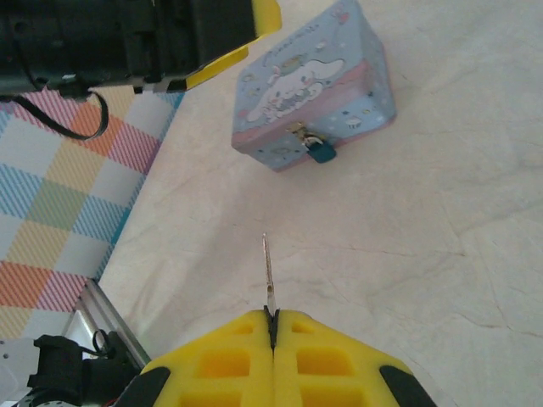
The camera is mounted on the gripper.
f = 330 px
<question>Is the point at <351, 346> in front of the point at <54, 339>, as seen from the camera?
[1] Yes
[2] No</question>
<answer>1</answer>
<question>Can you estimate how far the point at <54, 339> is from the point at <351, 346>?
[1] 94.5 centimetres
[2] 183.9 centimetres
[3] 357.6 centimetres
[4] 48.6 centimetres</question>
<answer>4</answer>
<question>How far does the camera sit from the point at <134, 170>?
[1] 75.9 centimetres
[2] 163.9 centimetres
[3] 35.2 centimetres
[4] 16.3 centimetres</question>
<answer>1</answer>
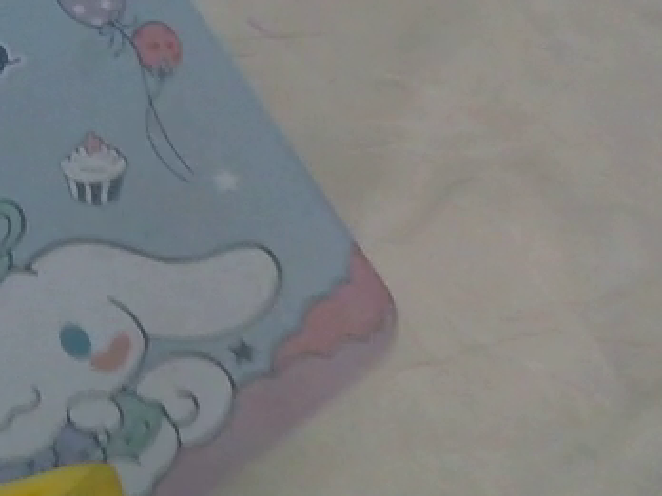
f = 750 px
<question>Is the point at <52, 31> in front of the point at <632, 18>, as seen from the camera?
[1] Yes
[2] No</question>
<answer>1</answer>
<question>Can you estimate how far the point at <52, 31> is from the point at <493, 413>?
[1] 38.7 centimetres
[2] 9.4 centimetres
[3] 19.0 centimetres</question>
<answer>3</answer>
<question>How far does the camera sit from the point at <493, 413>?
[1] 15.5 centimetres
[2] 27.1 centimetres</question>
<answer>2</answer>
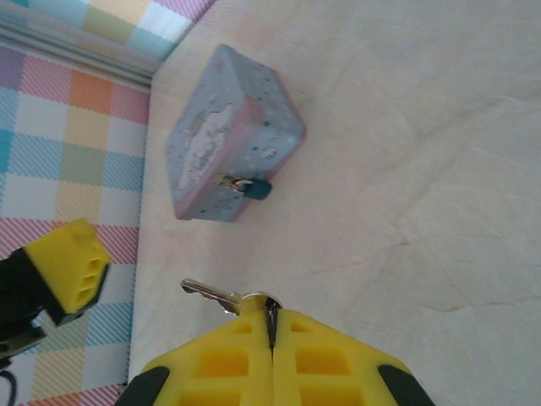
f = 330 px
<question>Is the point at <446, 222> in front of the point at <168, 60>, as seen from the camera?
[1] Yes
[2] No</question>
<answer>1</answer>
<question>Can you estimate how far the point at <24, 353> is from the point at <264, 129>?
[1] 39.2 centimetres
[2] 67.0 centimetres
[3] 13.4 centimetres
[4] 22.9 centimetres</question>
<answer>2</answer>
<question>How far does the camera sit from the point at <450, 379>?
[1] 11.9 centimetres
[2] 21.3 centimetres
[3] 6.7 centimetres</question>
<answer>2</answer>
